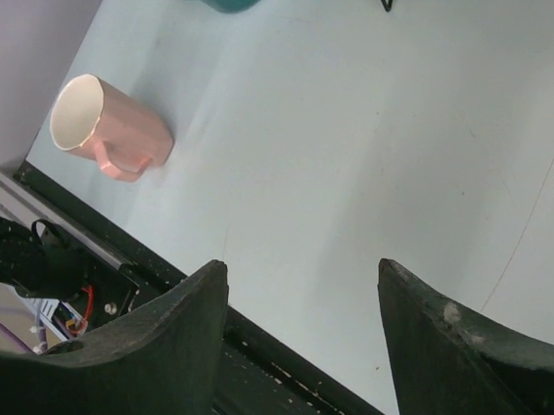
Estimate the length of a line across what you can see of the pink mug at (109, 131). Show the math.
Actual span ≈ 7.5 cm
Endpoints: (93, 159), (129, 98)
Span in the image = √((129 − 93)² + (159 − 98)²) = 71 px
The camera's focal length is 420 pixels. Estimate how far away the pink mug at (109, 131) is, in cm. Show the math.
Depth = focal length × actual span ÷ span in the image = 420 × 7.5 ÷ 71 = 44.4 cm
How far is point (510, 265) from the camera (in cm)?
32.5
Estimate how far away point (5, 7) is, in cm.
61.6
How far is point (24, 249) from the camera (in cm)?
43.9
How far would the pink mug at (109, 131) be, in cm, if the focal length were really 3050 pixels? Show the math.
Depth = focal length × actual span ÷ span in the image = 3050 × 7.5 ÷ 71 = 322.2 cm
